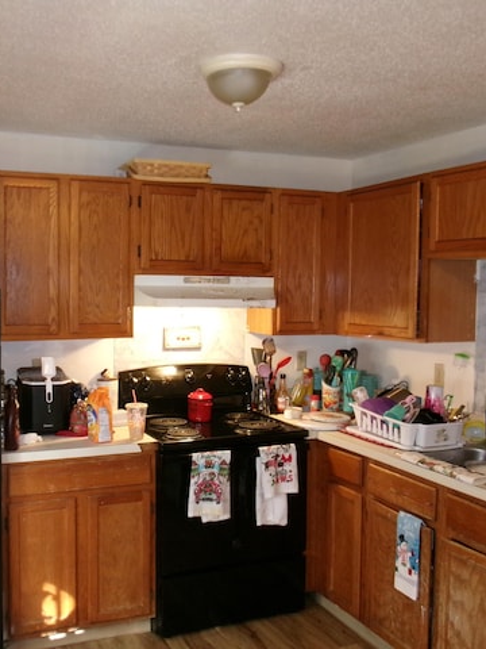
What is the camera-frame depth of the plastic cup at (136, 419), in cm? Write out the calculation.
Edge pixels: (136, 401), (136, 441)
Physical span across the view ≈ 18.6 cm
Apparent span = 441 - 401 = 40 px
Focal length ≈ 620 px
Distance from the camera = focal length * physical span / apparent span = 620 * 18.6 / 40 = 288.3 cm
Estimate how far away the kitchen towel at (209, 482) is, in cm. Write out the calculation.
Edge pixels: (209, 451), (208, 522)
Physical span across the view ≈ 33.6 cm
Apparent span = sqrt((209 - 208)^2 + (522 - 451)^2) = 71 px
Distance from the camera = focal length * physical span / apparent span = 620 * 33.6 / 71 = 293.4 cm
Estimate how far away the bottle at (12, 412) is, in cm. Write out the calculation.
Edge pixels: (11, 382), (11, 451)
Physical span across the view ≈ 30.0 cm
Apparent span = 451 - 382 = 69 px
Distance from the camera = focal length * physical span / apparent span = 620 * 30.0 / 69 = 269.6 cm
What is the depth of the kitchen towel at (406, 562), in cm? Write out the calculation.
Edge pixels: (410, 513), (404, 596)
Physical span across the view ≈ 34.9 cm
Apparent span = sqrt((410 - 404)^2 + (596 - 513)^2) = 83 px
Distance from the camera = focal length * physical span / apparent span = 620 * 34.9 / 83 = 260.7 cm
